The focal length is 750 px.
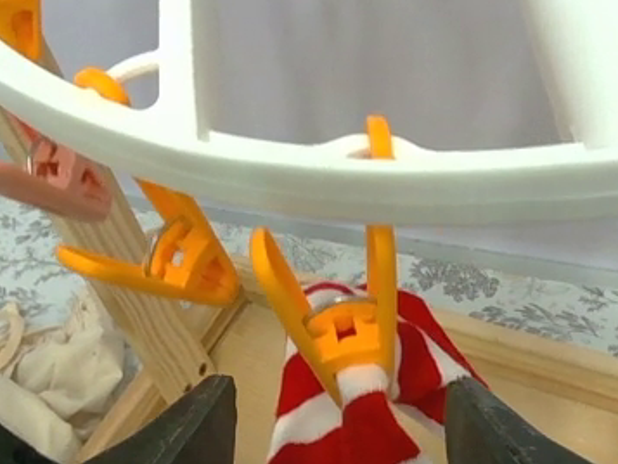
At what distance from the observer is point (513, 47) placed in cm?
53.9

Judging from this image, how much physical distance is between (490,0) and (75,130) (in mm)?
436

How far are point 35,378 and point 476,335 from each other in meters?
0.35

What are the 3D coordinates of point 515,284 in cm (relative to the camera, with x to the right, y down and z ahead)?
(18.0, 4.6, 64.3)

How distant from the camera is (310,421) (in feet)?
0.59

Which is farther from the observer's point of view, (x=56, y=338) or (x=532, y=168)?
(x=56, y=338)

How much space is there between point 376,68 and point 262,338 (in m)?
0.24

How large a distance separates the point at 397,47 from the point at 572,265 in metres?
0.24

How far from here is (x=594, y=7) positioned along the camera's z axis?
129 mm

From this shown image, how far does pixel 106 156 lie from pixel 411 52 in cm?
46.3

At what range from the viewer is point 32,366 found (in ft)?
1.99

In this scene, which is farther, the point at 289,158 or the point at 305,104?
the point at 305,104

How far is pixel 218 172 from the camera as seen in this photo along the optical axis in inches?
5.14

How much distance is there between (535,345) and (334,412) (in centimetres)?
39.9

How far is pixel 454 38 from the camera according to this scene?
0.55 metres

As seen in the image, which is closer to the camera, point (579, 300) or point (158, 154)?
point (158, 154)

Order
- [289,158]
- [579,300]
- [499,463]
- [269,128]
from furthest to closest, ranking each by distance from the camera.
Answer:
1. [269,128]
2. [579,300]
3. [289,158]
4. [499,463]

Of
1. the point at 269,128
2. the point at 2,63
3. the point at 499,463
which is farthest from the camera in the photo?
the point at 269,128

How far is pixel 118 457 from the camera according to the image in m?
0.10

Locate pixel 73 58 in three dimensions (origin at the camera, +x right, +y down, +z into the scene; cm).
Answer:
(-21.7, -16.0, 72.2)

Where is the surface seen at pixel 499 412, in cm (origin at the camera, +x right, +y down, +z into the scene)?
(3.0, 2.9, 11.6)

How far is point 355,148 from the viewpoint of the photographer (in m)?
0.13

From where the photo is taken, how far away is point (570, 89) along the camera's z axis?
12.5 centimetres
